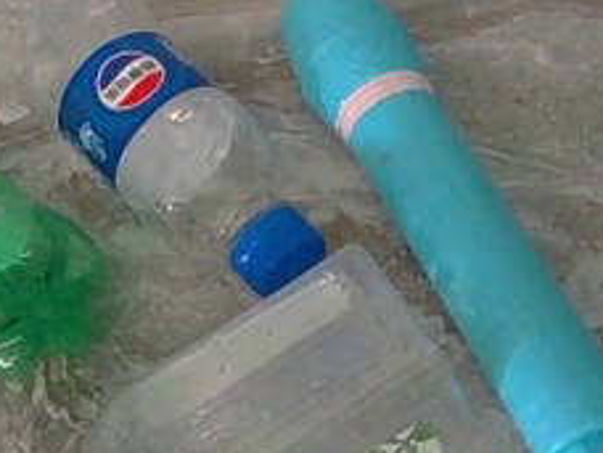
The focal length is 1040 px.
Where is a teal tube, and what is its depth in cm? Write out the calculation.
Location: (472, 252)
Endpoints: (445, 306), (536, 248)
Apparent size = sqrt((536 - 445)**2 + (306 - 248)**2) = 108 px
Actual size ~ 3.3 cm
Distance from the camera = focal length * actual size / apparent size = 1040 * 3.3 / 108 = 31.8 cm
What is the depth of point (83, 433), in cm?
37.6
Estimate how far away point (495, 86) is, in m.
0.39
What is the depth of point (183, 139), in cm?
37.0
